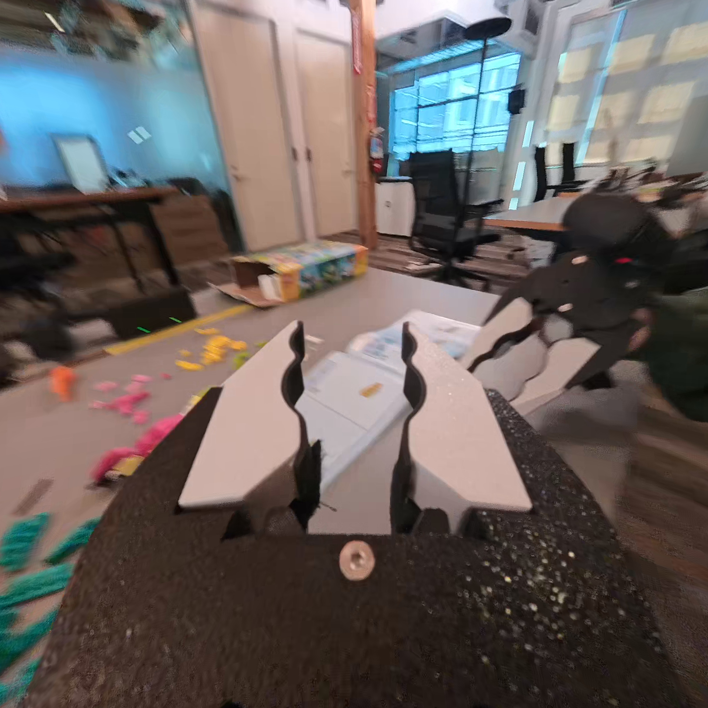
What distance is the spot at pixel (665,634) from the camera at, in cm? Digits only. 64.2
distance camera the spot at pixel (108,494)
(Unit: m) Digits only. 0.249
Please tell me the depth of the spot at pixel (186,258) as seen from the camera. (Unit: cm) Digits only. 362.2
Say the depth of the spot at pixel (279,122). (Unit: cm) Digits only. 385.0
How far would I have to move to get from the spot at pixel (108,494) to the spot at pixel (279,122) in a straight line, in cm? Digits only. 482.0
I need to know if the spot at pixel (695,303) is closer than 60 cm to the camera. yes
